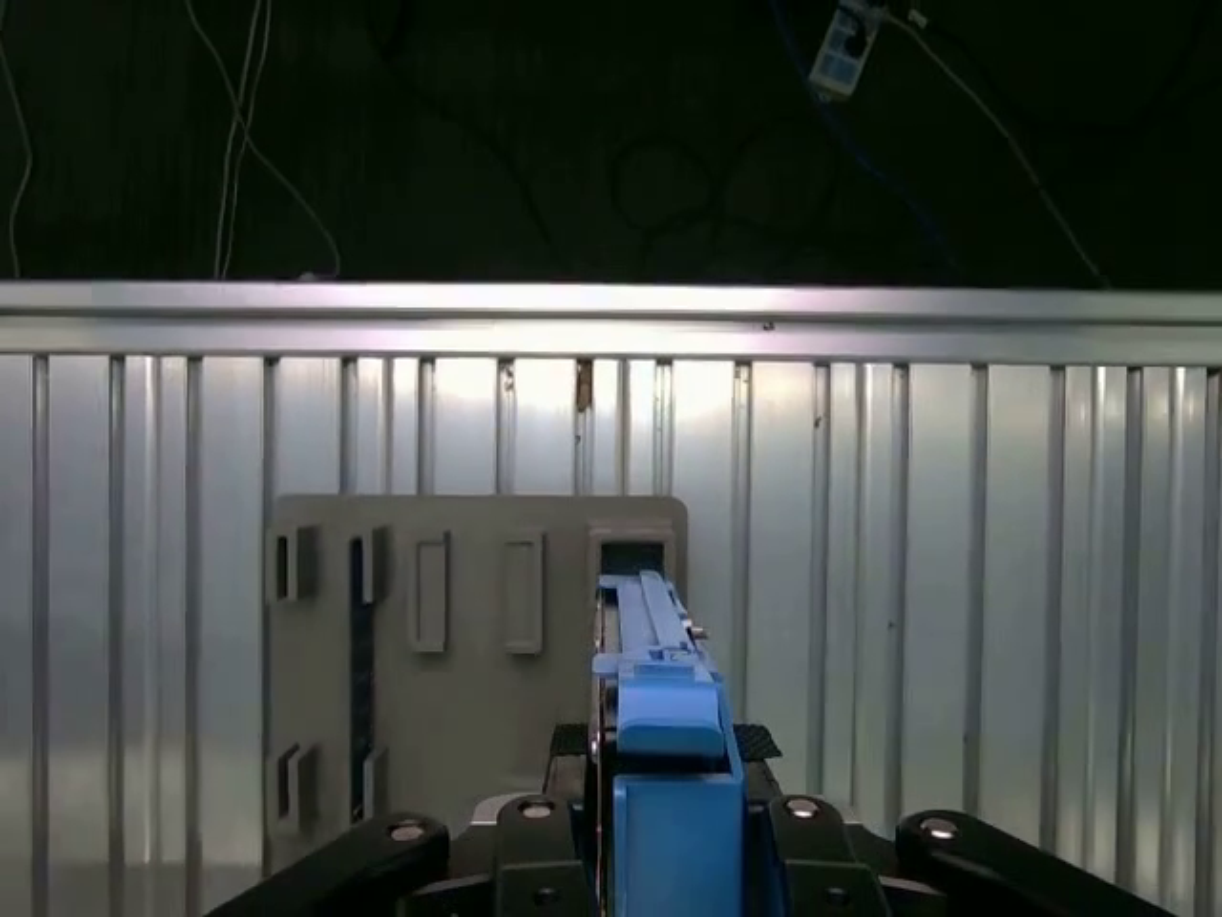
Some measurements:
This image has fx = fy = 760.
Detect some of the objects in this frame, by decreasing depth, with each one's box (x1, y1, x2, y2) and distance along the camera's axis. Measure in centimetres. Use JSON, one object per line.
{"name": "white power strip", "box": [808, 0, 886, 101], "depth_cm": 119.3}
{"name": "gray plastic board", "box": [265, 497, 687, 867], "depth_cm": 37.6}

